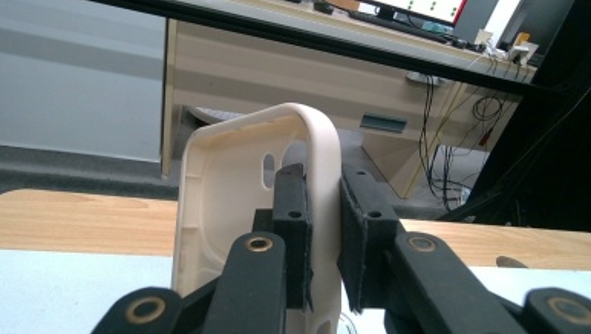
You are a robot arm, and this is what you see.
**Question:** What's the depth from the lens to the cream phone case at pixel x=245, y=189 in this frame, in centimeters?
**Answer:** Roughly 13.7 cm.

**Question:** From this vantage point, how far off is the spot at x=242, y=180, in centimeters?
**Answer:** It's roughly 13.8 cm from the lens.

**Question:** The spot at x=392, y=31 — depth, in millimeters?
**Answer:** Maybe 1336 mm.

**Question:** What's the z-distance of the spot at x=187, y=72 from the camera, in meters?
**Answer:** 1.207 m from the camera.

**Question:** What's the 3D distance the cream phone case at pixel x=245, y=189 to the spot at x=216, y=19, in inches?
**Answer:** Close to 32.4 in.

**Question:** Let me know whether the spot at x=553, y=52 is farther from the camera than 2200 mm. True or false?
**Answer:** False

